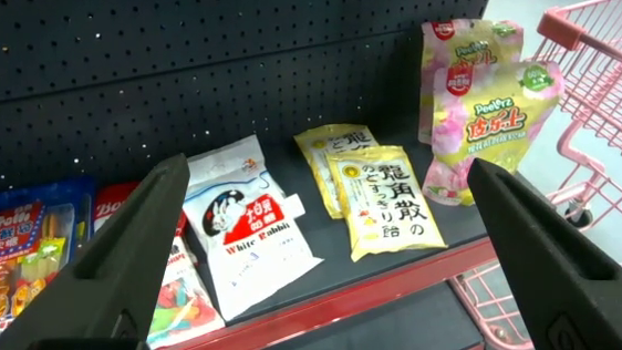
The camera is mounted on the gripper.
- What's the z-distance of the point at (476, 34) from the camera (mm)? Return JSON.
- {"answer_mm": 578}
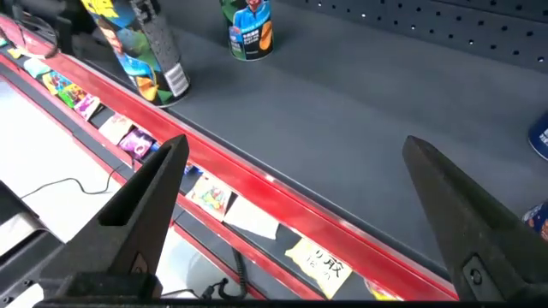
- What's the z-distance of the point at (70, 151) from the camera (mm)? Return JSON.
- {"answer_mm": 1621}
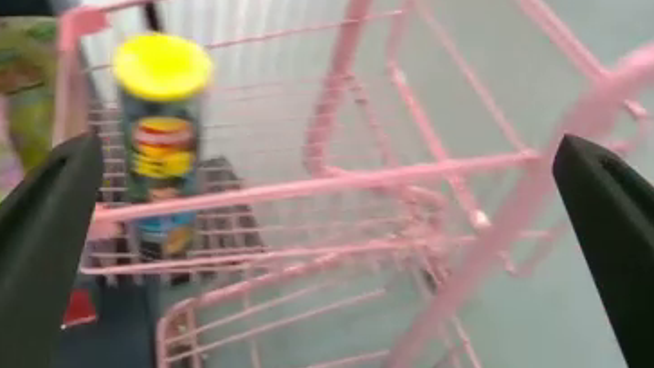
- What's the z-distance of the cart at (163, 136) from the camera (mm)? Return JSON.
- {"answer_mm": 432}
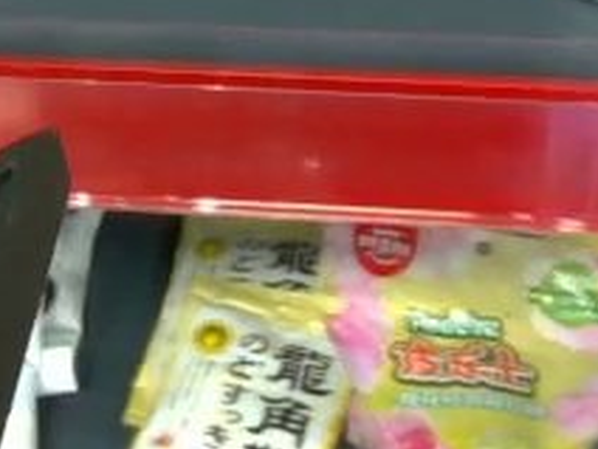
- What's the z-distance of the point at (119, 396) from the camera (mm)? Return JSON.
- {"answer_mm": 652}
